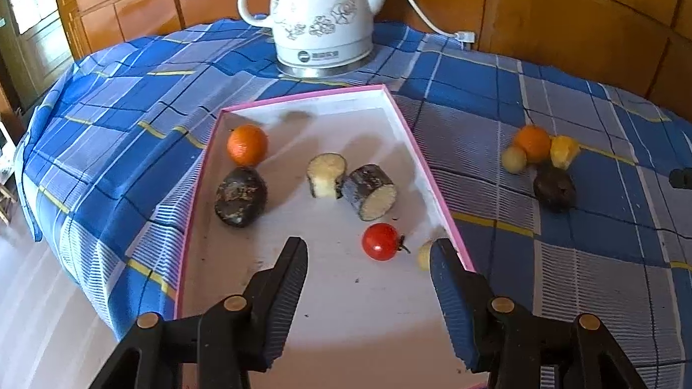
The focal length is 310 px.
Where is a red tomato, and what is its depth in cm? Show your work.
Position in the image: (382, 240)
Opposite edges: (368, 227), (393, 256)
Span in the image = √((393 - 368)² + (256 - 227)²) = 38 px
Physical span ≈ 2.6 cm
Depth = focal length · physical span / span in the image = 310 · 2.6 / 38 = 21.2 cm
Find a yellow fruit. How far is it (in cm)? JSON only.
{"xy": [564, 148], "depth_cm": 25.5}
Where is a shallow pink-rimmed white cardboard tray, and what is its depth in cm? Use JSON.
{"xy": [368, 350], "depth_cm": 16.2}
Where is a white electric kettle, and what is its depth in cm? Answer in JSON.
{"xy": [324, 6], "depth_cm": 35.0}
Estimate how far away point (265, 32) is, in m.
0.549
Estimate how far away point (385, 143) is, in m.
0.301
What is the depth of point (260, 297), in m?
0.079
